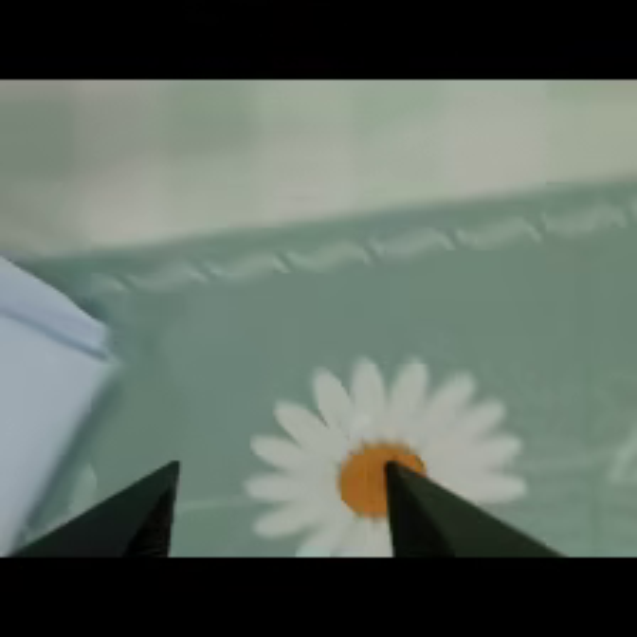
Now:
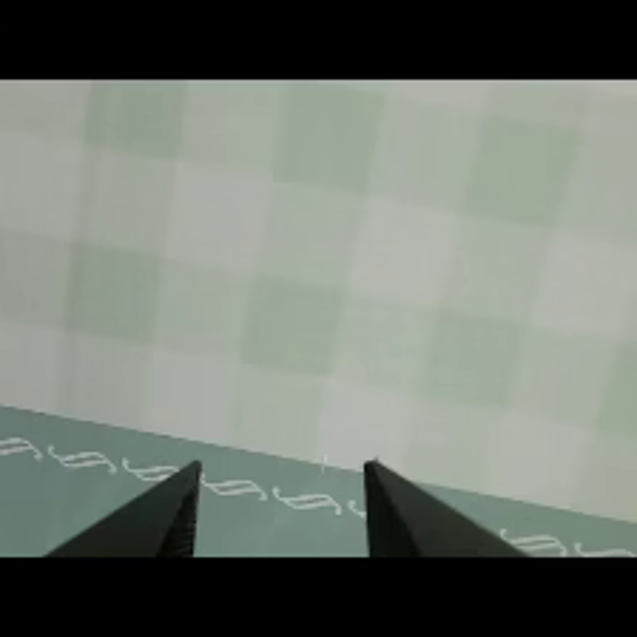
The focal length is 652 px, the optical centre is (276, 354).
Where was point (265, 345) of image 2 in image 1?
out of view
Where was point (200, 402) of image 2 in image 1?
out of view
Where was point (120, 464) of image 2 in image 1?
out of view
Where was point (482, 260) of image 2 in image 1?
out of view
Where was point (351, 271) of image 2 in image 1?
out of view
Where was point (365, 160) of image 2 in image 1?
out of view
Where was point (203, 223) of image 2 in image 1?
out of view
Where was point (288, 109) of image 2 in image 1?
out of view
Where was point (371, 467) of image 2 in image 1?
on the gripper
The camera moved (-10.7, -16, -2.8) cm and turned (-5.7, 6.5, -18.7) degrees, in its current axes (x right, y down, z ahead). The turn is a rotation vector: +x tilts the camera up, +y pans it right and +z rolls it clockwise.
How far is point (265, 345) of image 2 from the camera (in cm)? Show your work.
In image 1: out of view, so can't triangulate
Estimated depth ≈ 28.0 cm
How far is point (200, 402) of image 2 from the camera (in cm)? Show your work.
In image 1: out of view, so can't triangulate
Estimated depth ≈ 28.7 cm
